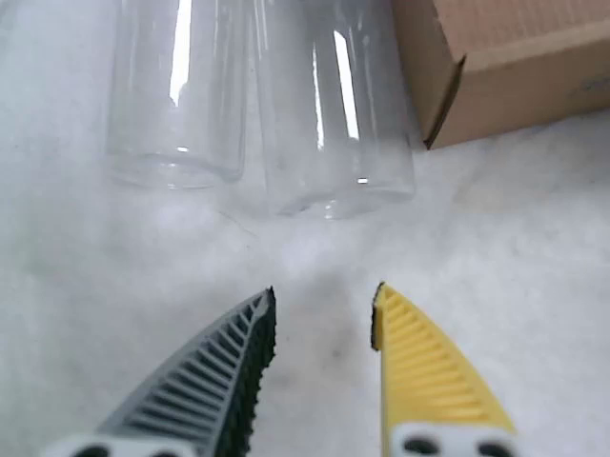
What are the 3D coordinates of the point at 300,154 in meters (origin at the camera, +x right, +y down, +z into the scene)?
(-0.002, -0.032, 0.177)

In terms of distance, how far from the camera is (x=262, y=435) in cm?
18.5

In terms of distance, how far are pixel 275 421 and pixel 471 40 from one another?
0.540ft

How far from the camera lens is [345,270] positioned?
19.0 cm

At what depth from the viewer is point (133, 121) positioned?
195 millimetres

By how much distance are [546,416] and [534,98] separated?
0.408 feet

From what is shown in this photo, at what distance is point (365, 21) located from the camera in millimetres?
176

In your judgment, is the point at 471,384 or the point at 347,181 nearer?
the point at 471,384

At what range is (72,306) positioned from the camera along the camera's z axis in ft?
0.672

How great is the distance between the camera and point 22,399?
0.641 feet

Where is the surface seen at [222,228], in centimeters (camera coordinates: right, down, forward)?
(-3.9, -0.2, 20.0)

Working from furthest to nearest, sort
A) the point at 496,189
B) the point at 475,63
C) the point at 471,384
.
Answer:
the point at 496,189
the point at 475,63
the point at 471,384

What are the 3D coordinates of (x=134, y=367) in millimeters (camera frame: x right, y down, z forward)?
(-77, 61, 195)

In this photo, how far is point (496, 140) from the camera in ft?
0.621

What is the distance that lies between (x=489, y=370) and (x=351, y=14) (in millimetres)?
156

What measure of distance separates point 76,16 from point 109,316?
15.7cm

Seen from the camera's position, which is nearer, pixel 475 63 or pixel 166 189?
pixel 475 63

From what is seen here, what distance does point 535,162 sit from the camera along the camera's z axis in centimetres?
18.6

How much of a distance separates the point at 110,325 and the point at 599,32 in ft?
0.725

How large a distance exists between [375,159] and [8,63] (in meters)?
0.200

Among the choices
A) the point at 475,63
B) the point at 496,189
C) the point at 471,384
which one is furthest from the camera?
the point at 496,189

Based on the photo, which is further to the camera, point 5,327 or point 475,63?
point 5,327

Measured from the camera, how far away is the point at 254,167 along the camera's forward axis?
0.656ft
